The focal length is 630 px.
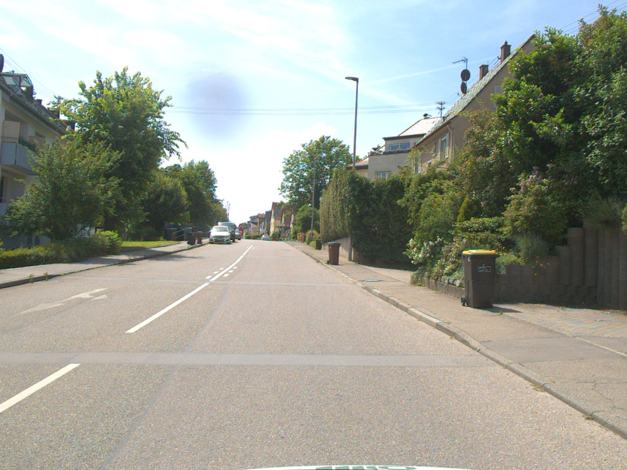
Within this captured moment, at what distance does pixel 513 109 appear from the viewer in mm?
15132

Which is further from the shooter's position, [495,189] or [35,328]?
[495,189]

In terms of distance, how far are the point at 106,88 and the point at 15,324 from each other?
26026 millimetres

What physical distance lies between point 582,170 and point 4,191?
28884 millimetres

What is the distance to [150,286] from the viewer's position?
16.7m

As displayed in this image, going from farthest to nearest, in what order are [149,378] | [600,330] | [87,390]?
[600,330] → [149,378] → [87,390]

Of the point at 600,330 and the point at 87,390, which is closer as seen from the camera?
the point at 87,390

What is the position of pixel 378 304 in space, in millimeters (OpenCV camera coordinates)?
(1397, 1434, 13583)

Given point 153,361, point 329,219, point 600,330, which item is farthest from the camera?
point 329,219

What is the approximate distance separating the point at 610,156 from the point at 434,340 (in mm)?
6300

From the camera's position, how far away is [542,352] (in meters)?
7.77

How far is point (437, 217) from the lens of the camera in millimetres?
17081

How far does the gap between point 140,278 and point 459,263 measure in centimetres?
943

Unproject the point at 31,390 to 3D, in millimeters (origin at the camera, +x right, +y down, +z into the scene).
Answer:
(-2662, 1404, 6068)

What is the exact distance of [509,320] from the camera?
10.4 m

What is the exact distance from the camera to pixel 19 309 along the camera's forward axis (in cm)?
1189

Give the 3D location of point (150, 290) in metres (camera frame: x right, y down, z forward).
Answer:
(-3.99, 1.30, 15.65)

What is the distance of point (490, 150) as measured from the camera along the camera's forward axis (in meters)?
16.3

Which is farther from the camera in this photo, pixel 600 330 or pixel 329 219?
pixel 329 219

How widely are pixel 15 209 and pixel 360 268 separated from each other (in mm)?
14453

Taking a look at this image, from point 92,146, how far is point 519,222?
19822mm

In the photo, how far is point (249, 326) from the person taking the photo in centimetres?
1015

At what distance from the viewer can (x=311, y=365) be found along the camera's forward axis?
23.6ft
